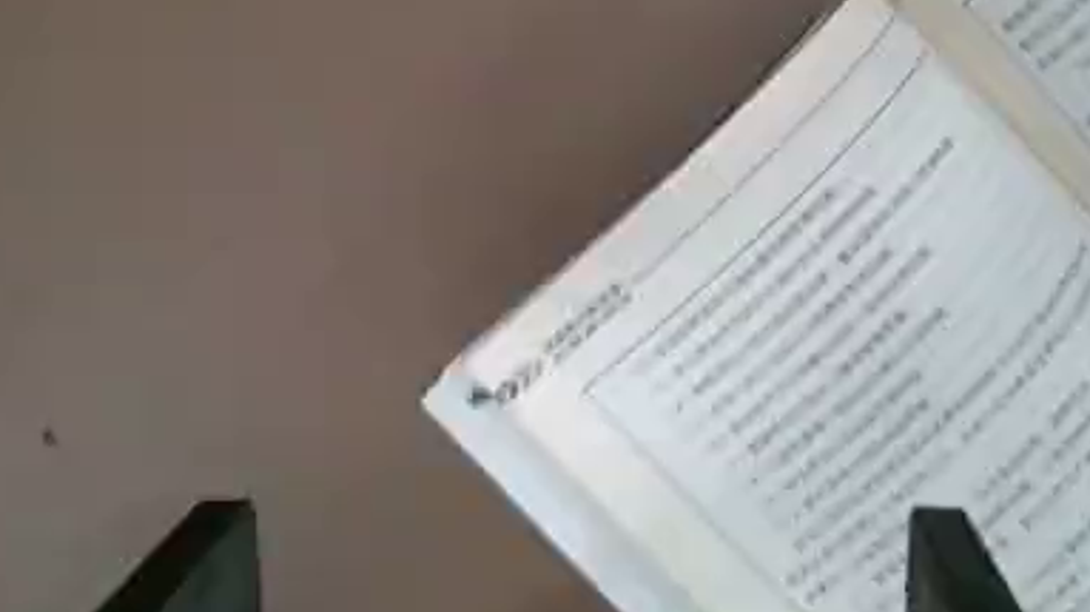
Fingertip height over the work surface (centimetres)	14
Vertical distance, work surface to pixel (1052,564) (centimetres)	4
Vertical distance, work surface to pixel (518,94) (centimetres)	0
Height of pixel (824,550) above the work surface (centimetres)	3
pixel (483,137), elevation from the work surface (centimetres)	0
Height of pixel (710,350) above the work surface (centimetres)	3
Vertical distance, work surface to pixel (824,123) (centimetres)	4
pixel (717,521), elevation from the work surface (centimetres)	3
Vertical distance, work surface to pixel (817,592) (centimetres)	3
